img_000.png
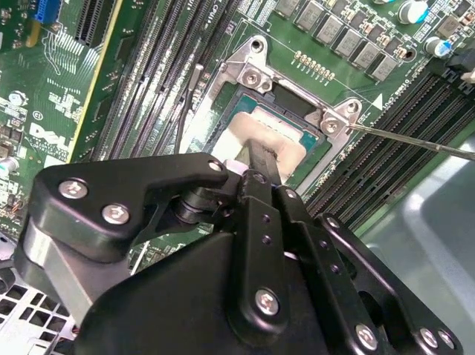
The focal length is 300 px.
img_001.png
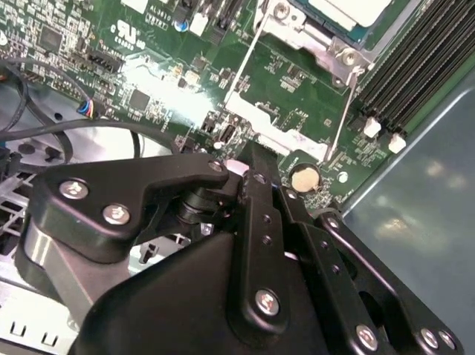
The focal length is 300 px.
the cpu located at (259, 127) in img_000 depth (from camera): 147 mm
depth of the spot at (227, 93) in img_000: 145 mm
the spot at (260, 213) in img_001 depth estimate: 98 mm
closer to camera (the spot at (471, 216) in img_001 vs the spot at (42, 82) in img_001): the spot at (471, 216) in img_001
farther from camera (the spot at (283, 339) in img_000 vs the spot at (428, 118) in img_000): the spot at (428, 118) in img_000
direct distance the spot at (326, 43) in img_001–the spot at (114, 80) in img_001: 128 mm
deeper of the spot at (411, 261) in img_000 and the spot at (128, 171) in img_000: the spot at (411, 261) in img_000
